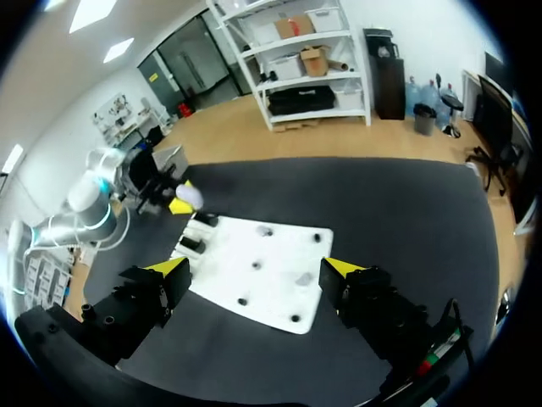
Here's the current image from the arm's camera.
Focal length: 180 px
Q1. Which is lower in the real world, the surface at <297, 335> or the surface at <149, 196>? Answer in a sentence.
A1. The surface at <297, 335> is lower.

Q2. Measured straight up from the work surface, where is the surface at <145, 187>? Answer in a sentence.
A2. Its height is 0.135 metres.

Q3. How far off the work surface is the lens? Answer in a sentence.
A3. The camera is at 0.256 metres.

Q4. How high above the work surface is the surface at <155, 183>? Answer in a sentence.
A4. It's 0.124 metres up.

